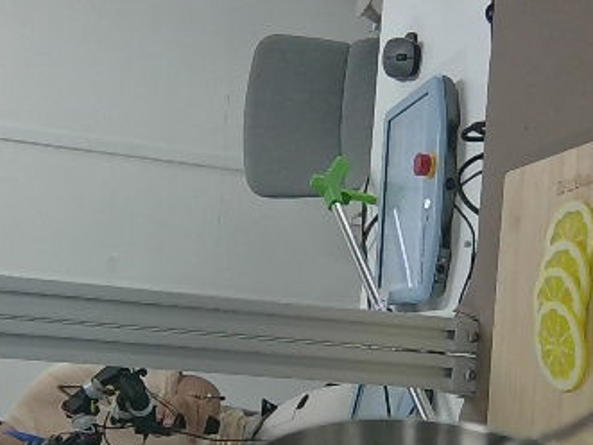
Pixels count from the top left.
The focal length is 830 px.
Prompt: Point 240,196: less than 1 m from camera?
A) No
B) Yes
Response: A

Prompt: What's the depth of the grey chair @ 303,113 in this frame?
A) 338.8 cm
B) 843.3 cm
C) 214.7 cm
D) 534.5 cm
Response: C

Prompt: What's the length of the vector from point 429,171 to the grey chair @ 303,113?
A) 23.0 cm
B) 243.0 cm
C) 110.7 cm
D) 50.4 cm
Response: C

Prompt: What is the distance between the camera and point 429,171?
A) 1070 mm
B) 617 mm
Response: A

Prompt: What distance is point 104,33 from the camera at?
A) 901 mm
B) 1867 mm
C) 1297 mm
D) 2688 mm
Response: D

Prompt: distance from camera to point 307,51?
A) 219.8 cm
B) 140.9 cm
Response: A

